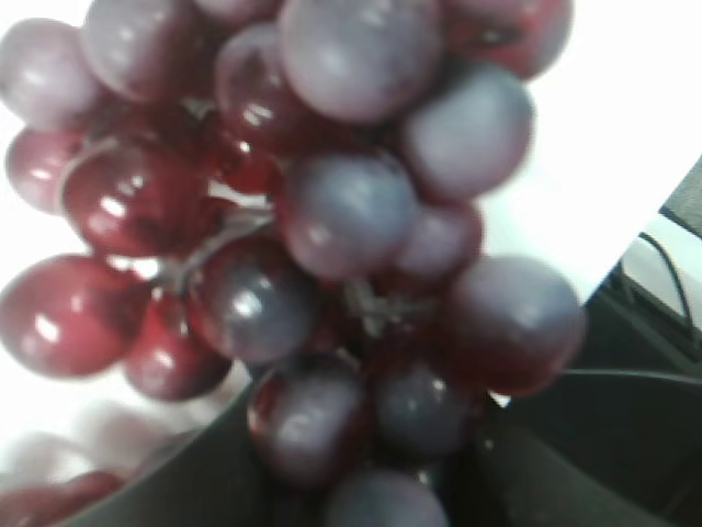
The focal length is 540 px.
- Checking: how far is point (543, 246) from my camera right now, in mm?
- 140mm
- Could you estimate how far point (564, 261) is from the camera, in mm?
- 141mm
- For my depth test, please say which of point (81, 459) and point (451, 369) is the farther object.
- point (81, 459)
